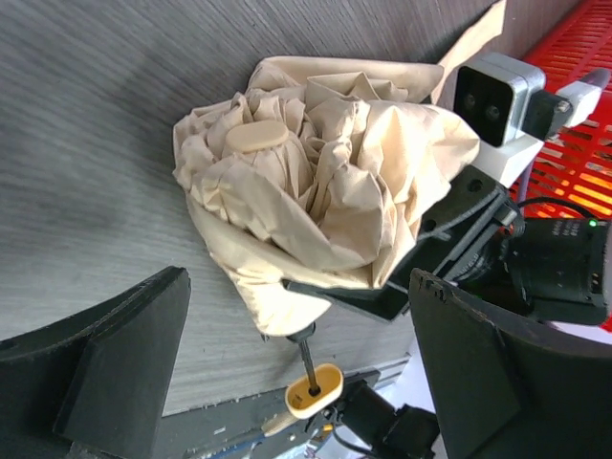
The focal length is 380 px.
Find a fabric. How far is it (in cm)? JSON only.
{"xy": [321, 209], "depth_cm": 15.1}
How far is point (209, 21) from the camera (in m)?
0.145
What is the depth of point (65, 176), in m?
0.131
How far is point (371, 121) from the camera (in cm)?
14.7
